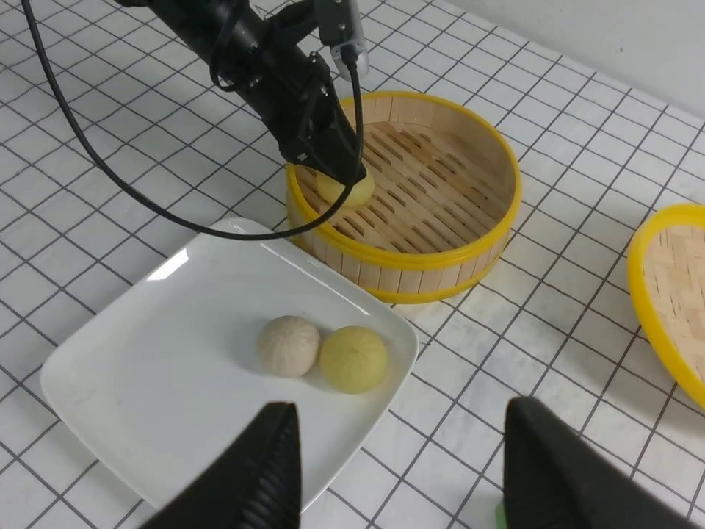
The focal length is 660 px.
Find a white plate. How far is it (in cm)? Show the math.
Position in the image: (158, 386)
Endpoints: (133, 488), (319, 262)
Span in pixels = sqrt((319 - 133)^2 + (488 - 262)^2) = 293 px
Physical span: about 24.1 cm
Distance from the camera = focal length * physical span / span in pixels = 660 * 24.1 / 293 = 54.3 cm
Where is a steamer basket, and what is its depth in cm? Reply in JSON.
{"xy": [413, 245], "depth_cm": 61.9}
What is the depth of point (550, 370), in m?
0.582
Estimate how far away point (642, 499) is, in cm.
8.2
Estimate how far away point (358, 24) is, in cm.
51.8
